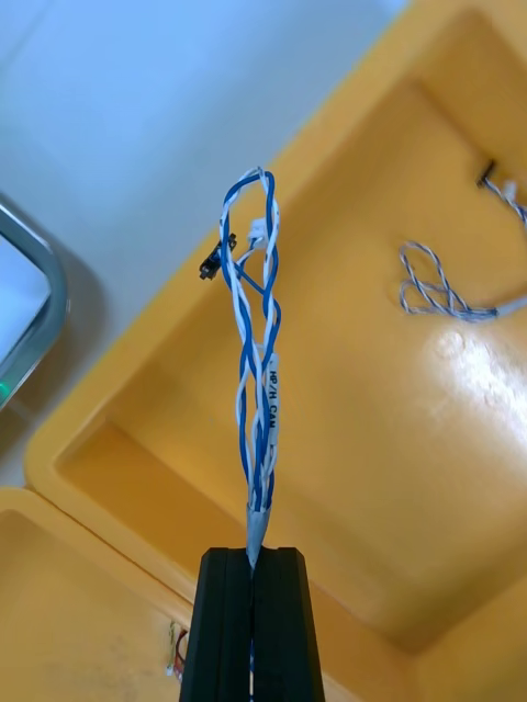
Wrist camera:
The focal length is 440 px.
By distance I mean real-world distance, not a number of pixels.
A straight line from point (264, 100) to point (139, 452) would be 0.22 meters long.
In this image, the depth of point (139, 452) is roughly 0.28 meters.
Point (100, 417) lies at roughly 0.22 meters from the camera.
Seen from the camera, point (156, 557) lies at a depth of 0.23 meters.
